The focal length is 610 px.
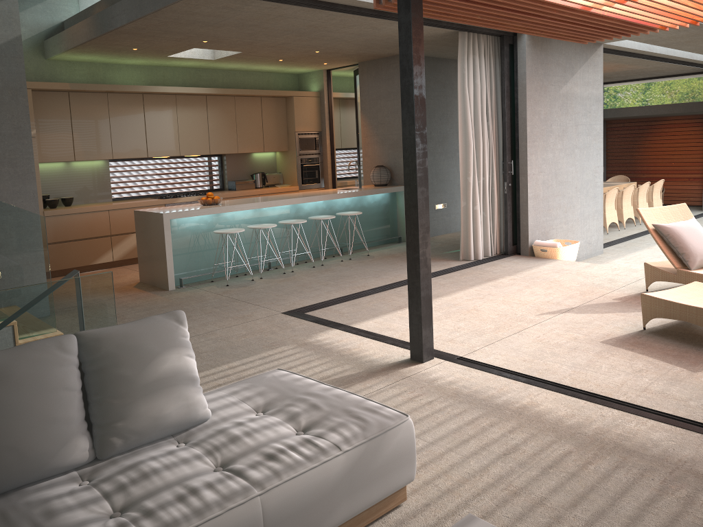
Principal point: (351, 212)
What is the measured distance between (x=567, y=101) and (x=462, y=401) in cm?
619

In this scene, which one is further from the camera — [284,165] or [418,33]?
[284,165]

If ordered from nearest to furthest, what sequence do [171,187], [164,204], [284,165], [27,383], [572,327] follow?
[27,383] < [572,327] < [164,204] < [171,187] < [284,165]

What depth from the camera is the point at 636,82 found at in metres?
16.7

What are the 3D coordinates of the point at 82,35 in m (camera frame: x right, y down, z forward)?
(-3.26, -2.14, 7.33)

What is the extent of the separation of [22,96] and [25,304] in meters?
3.81

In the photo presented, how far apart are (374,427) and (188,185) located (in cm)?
827

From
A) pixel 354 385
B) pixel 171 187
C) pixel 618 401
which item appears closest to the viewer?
pixel 618 401

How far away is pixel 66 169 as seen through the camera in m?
8.69

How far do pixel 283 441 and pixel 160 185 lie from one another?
8046 mm

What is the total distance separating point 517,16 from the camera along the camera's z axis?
6.07m

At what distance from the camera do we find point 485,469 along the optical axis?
2876 mm

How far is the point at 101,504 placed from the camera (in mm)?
2043

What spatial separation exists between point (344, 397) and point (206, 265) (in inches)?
198

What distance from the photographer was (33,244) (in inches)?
188

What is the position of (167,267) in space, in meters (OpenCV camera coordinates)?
(-2.11, 0.64, 6.96)

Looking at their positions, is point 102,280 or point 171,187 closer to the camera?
point 102,280

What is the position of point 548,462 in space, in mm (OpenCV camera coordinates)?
(949, 1200, 2916)

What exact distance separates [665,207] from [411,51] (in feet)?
12.1

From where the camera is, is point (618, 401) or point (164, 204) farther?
point (164, 204)

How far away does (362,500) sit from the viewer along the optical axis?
2385 mm

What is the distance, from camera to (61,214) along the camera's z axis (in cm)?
808

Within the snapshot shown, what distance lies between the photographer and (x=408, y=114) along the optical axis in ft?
13.7
